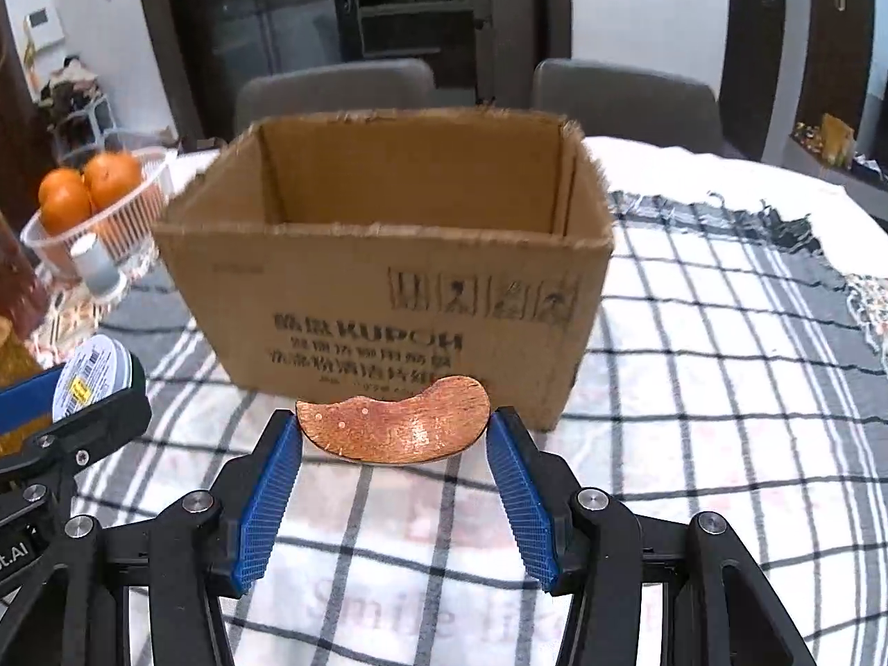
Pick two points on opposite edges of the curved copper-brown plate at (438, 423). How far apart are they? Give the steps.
True span ≈ 5.1 cm
Edges: (310, 440), (489, 410)
Span in the image = √((489 - 310)² + (440 - 410)²) = 181 px
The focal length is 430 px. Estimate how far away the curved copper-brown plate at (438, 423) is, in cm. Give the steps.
Distance from the camera = focal length · true span / span in the image = 430 · 5.1 / 181 = 12.1 cm
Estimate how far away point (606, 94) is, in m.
0.595
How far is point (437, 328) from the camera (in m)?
0.202
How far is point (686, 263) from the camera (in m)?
0.356
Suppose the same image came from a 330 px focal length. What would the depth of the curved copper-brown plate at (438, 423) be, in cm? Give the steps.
Distance from the camera = focal length · true span / span in the image = 330 · 5.1 / 181 = 9.3 cm
